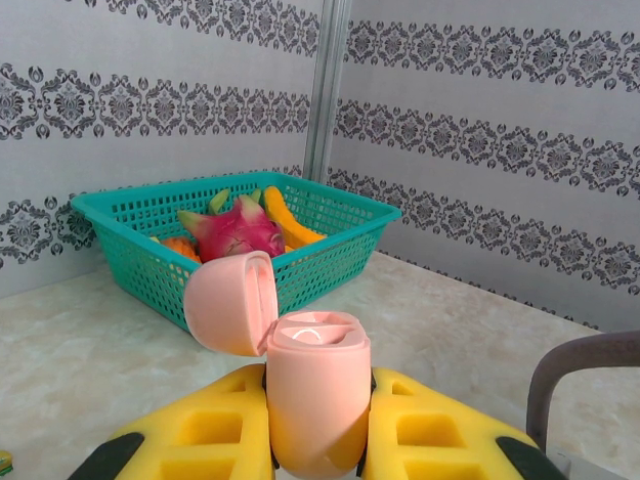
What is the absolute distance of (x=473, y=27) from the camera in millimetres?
619

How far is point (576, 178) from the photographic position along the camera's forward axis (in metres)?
0.59

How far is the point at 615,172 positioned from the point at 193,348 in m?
0.60

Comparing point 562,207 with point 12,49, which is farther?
point 562,207

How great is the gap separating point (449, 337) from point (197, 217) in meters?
0.33

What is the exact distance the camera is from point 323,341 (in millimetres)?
81

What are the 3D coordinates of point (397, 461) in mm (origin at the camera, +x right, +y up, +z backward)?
(11, -32, -58)

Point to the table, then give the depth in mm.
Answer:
[67, 355], 358 mm

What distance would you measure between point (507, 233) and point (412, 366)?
1.153ft

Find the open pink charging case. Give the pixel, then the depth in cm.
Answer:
[317,390], 6.9 cm

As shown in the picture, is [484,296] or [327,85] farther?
[327,85]

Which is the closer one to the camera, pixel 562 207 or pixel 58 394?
pixel 58 394

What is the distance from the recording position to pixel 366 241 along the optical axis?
53.3cm

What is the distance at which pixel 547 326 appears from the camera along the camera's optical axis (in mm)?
530

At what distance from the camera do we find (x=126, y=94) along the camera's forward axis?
1.566 ft

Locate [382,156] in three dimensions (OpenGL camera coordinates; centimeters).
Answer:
(11.6, 15.5, -75.0)

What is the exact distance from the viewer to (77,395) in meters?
0.32

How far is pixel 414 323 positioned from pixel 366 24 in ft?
1.74

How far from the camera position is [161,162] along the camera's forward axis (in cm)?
54.5

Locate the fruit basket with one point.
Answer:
[333, 254]
